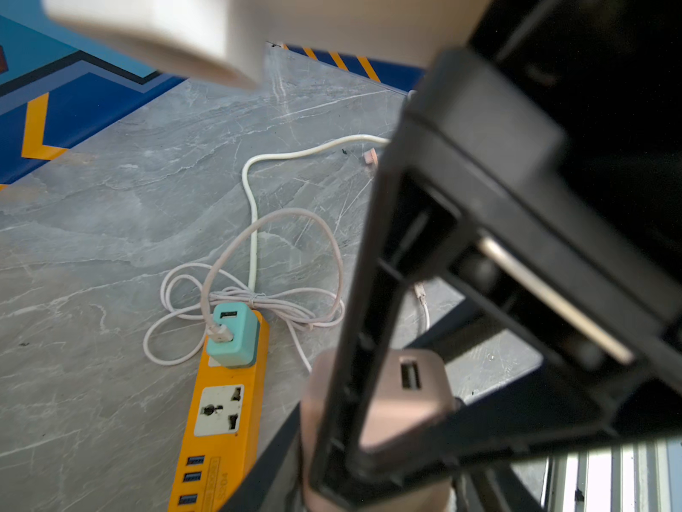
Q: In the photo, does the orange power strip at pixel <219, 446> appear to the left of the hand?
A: yes
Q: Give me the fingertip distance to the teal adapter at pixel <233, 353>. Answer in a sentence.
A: The distance from the fingertips to the teal adapter at pixel <233, 353> is 17.1cm.
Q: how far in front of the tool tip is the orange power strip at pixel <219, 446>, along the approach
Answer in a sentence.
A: Along where the gripper points, the separation between its tips and the orange power strip at pixel <219, 446> is 7.3cm.
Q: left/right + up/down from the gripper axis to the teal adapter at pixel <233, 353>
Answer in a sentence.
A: The sideways and vertical offset from the gripper's axis to the teal adapter at pixel <233, 353> is 11.4cm to the left and 7.7cm down.
